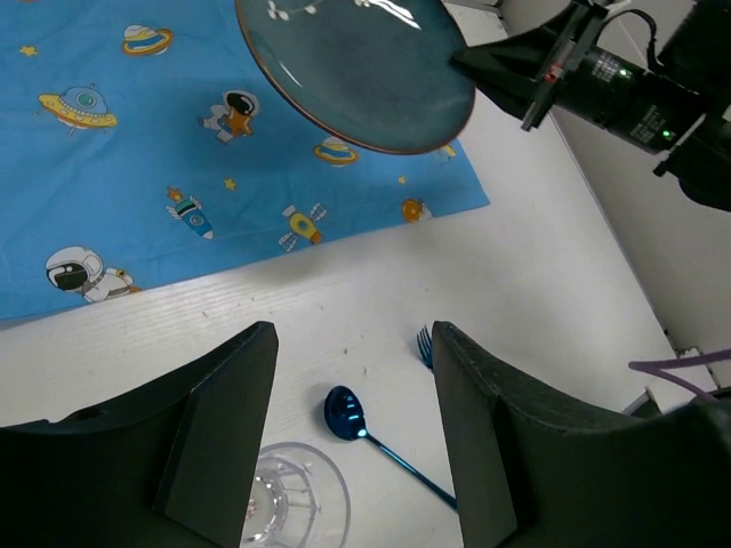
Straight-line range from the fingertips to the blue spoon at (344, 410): 239 millimeters.
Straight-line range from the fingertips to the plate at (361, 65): 278 millimeters.
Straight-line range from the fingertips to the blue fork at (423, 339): 325 millimeters.
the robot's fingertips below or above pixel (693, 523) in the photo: Above.
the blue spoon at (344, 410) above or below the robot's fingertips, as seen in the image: Below.
